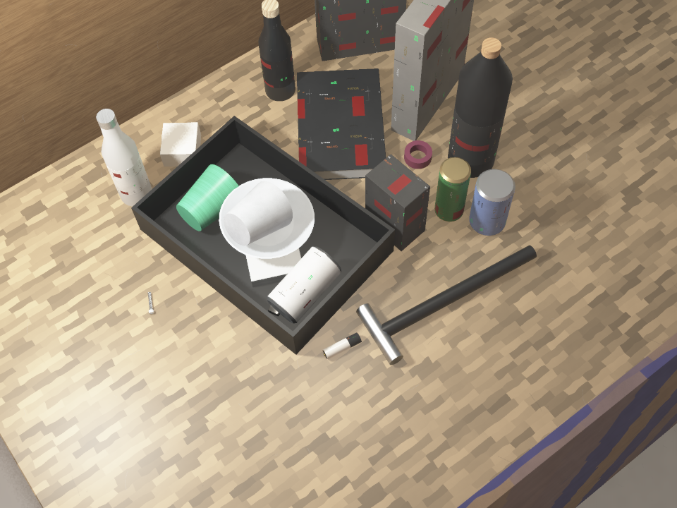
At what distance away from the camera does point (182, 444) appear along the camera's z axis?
145.6 centimetres

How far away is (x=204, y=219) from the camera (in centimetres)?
158.9

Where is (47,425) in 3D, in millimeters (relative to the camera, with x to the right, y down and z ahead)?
(-472, 278, 1475)

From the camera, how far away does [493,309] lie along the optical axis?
5.111 ft

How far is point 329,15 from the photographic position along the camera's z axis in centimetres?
172.2

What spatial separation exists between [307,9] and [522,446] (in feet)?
3.964

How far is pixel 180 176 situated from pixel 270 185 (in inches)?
8.07

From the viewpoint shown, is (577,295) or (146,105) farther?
(146,105)

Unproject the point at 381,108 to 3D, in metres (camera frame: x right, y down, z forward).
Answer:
(0.081, -0.277, 1.733)

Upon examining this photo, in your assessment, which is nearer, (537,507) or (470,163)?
(537,507)

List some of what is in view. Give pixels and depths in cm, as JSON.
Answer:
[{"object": "cup", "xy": [206, 197], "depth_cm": 158.5}, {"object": "bottle", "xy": [480, 108], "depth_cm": 150.9}]

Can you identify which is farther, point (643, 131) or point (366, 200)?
point (643, 131)

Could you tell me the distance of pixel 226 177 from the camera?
62.86 inches

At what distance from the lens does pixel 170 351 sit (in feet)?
5.033

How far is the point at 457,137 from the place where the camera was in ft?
5.290

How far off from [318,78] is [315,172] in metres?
0.215

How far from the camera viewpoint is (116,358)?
5.018 feet

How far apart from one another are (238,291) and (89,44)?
66.8cm
